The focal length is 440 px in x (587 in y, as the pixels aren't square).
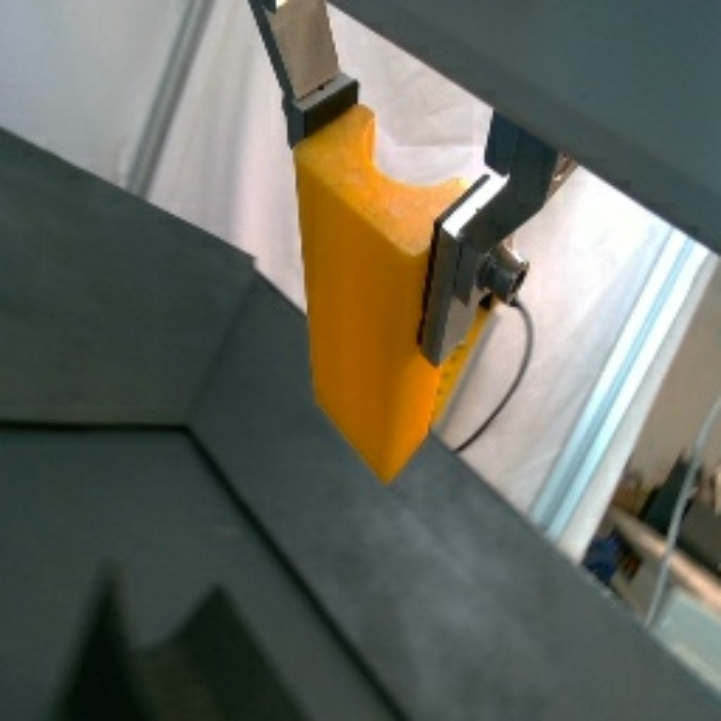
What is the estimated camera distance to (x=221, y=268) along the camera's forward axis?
0.62 metres

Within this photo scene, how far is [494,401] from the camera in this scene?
59.9 centimetres

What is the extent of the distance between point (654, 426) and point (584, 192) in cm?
438.9

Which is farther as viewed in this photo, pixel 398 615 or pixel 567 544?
pixel 567 544

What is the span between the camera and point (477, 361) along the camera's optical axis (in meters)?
0.62

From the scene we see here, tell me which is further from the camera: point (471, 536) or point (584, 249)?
point (584, 249)

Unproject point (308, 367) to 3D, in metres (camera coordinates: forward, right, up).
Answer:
(0.583, -0.057, -0.004)

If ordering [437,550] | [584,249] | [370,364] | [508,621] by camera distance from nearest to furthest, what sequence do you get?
[370,364] → [508,621] → [437,550] → [584,249]

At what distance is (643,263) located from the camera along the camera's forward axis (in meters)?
0.52

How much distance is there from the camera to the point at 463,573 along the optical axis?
0.44 meters

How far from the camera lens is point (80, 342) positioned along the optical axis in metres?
0.44

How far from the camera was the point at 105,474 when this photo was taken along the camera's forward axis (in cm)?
40.8

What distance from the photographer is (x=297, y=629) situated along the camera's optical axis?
1.309 feet

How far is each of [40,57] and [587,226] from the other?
0.95 m

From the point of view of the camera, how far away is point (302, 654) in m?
0.38

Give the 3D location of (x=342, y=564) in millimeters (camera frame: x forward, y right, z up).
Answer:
(447, -10, -153)

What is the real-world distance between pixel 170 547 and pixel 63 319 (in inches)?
7.87

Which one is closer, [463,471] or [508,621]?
[508,621]

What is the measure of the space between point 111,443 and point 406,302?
42.4 centimetres

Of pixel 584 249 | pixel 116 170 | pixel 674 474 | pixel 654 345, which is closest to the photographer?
pixel 654 345

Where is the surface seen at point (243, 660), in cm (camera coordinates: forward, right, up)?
(30.4, -7.5, -15.5)

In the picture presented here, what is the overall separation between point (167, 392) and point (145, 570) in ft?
0.65

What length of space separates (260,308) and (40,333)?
28.6cm
